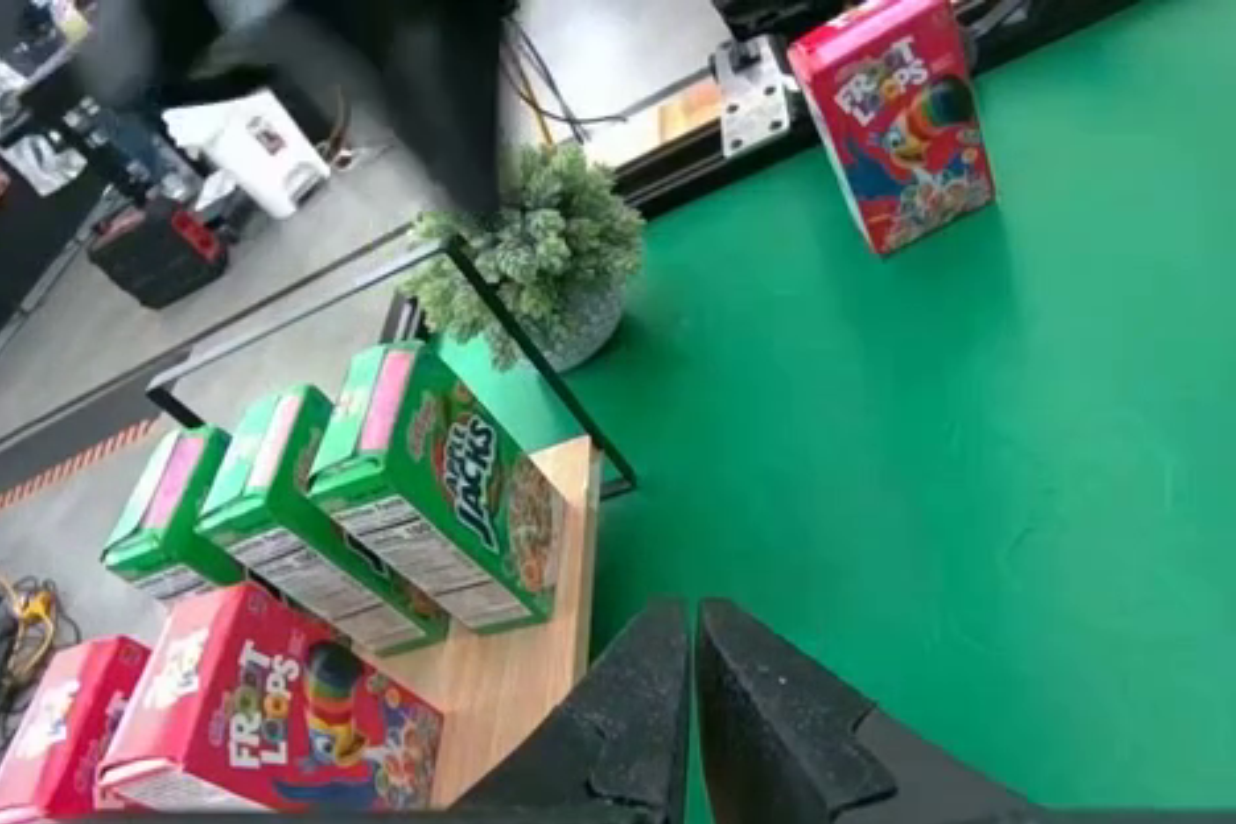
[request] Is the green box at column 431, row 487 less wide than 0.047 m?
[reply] no
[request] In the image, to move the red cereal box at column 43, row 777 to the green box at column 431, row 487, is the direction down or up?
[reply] up
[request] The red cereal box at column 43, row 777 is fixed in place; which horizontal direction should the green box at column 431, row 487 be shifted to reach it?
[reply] left
